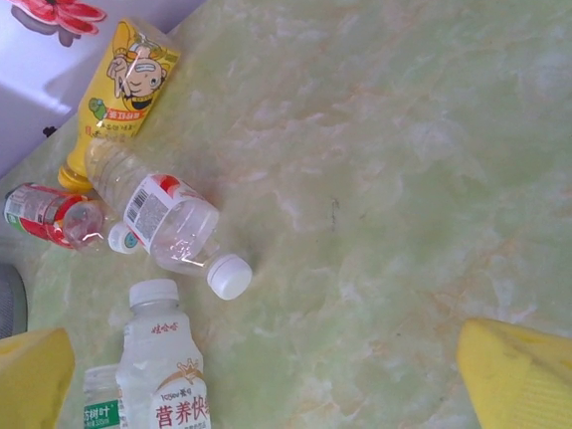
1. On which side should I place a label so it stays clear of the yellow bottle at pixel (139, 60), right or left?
right
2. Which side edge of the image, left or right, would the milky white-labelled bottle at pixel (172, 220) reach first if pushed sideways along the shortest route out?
left
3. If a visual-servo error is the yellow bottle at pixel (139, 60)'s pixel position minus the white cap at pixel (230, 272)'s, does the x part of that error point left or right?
left
